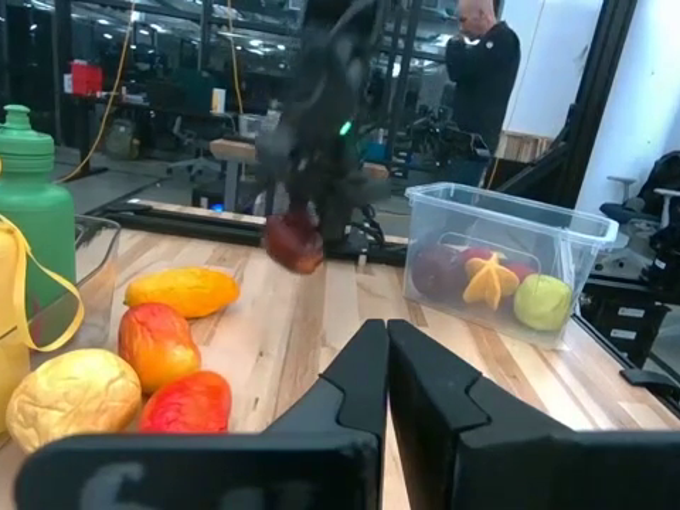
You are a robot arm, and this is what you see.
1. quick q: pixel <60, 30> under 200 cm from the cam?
No.
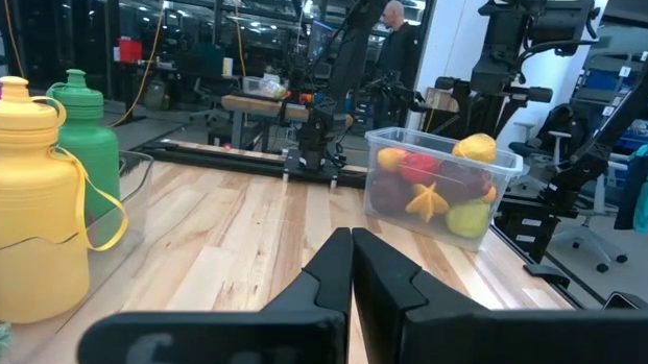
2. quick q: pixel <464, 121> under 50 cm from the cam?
No.
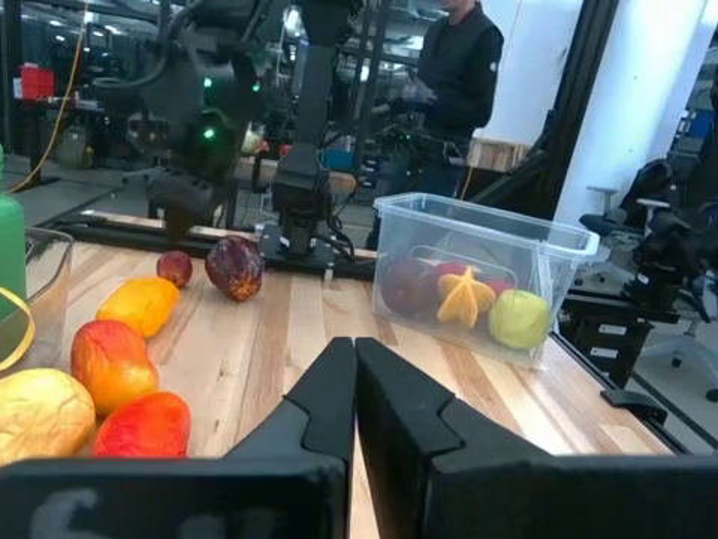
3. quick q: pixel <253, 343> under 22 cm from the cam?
No.
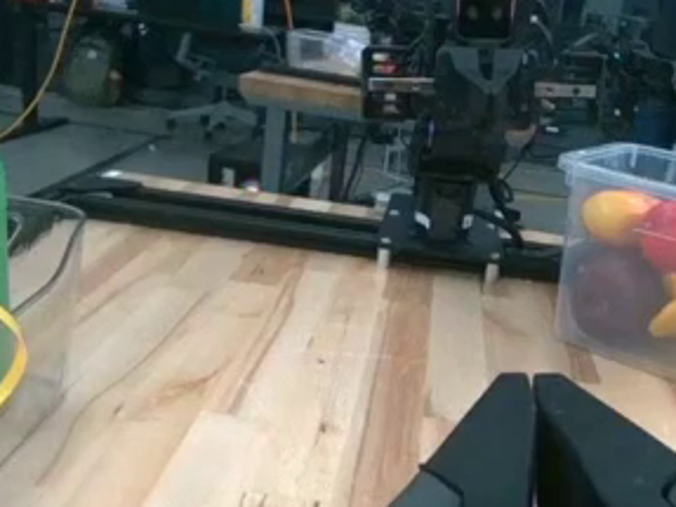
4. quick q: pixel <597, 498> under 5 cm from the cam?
No.
